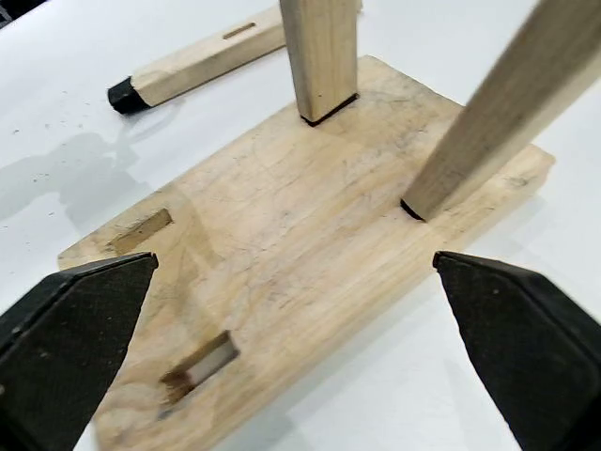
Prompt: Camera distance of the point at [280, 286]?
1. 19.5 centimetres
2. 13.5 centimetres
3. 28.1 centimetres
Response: 2

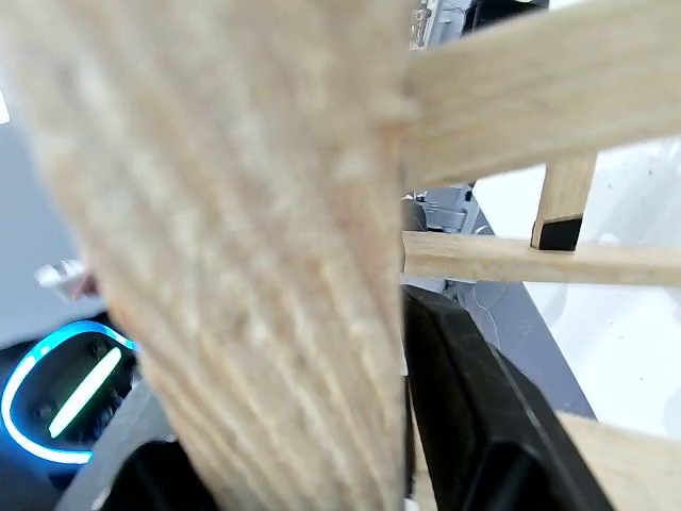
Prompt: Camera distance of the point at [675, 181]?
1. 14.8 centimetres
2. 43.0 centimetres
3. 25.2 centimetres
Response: 3

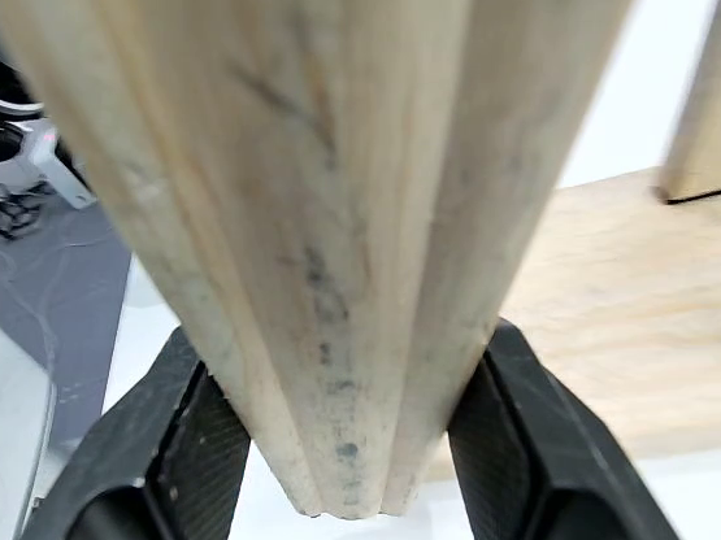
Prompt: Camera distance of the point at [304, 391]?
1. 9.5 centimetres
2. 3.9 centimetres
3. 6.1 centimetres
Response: 3

